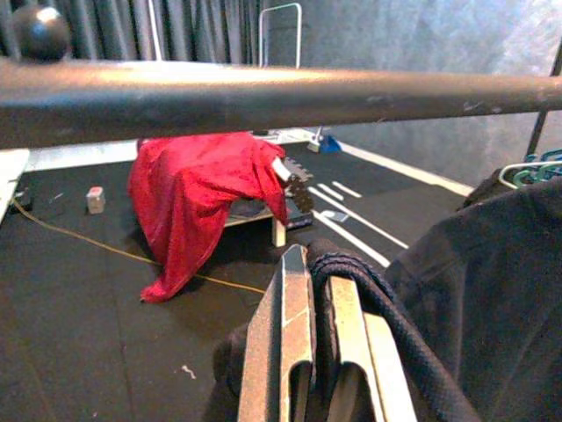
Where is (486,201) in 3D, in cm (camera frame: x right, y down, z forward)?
(20.8, -0.9, 36.2)

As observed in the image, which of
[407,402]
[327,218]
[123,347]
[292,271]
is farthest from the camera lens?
[327,218]

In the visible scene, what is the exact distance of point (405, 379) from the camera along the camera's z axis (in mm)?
66

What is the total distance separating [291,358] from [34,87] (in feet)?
0.23

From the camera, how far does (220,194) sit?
50.19 inches

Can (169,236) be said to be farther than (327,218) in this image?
No

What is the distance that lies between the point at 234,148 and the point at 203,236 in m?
0.42

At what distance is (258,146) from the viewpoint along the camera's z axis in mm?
1457

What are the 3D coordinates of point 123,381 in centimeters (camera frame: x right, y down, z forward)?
(-46.1, 49.1, 102.3)

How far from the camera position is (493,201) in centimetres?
35.7

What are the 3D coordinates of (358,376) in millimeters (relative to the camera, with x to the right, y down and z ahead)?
(14, 30, 65)

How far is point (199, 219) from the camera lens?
4.121ft

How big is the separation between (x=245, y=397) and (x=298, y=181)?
1.24 meters

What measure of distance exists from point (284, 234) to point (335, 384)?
168.3cm

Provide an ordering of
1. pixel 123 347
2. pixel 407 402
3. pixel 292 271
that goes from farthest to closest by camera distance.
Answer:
pixel 123 347, pixel 292 271, pixel 407 402

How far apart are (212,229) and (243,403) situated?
1.24 metres

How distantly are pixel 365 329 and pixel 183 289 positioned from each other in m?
1.40

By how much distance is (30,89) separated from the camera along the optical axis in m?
0.07

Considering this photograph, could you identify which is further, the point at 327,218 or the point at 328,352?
the point at 327,218

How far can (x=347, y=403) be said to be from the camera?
66mm

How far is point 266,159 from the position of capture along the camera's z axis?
139.2cm

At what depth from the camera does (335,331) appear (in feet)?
0.23

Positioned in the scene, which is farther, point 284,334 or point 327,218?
point 327,218
